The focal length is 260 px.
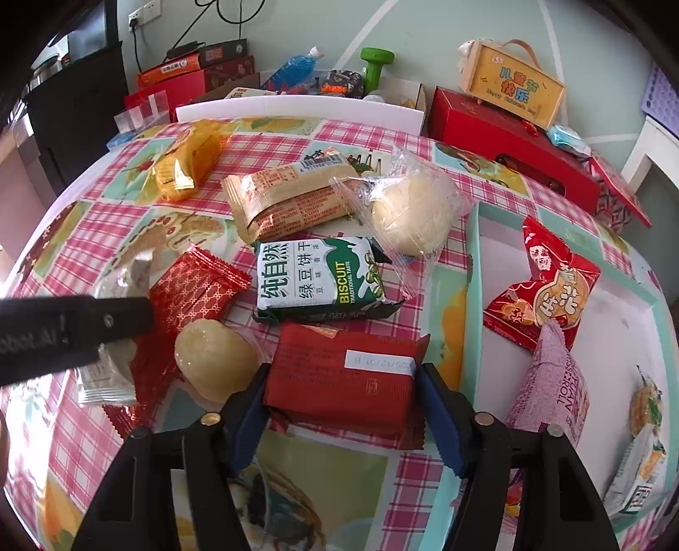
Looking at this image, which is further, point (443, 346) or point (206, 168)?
point (206, 168)

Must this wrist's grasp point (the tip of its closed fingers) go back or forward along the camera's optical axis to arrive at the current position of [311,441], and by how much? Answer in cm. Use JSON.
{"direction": "back", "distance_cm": 2.3}

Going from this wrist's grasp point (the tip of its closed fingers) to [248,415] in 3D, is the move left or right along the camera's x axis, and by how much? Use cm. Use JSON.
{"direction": "left", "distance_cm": 3.3}

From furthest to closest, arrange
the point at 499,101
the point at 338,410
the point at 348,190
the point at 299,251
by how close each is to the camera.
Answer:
the point at 499,101 > the point at 348,190 > the point at 299,251 > the point at 338,410

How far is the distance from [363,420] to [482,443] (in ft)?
0.150

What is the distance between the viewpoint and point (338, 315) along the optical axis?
131mm

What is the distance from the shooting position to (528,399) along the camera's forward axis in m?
0.090

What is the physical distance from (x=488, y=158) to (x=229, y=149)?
1.164 ft

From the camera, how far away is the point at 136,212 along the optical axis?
181mm

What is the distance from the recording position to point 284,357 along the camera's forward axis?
103 mm

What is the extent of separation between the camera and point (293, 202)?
0.152m

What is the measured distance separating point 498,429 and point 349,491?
0.235 feet

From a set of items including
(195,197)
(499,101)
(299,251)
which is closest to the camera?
(299,251)

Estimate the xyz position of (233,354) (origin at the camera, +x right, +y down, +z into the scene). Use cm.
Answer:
(-4.5, 2.3, 9.8)

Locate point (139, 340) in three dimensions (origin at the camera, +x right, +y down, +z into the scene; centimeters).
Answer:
(-10.9, 2.2, 10.7)

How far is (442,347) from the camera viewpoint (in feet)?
0.448

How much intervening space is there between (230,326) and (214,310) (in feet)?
0.044

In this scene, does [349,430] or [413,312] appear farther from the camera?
[413,312]

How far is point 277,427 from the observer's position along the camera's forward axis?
0.354 ft

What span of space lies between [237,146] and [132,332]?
0.740 feet

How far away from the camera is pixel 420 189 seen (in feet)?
0.484

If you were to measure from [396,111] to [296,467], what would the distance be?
14.34 inches

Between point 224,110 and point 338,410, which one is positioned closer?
point 338,410

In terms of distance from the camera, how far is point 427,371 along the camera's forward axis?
0.331 feet

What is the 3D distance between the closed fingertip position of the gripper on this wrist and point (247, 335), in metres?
0.056

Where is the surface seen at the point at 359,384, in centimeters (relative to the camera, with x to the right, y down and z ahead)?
(0.6, 3.3, 9.7)

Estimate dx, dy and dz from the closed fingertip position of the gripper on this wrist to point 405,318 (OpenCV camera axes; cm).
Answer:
(3.4, -2.6, 1.6)
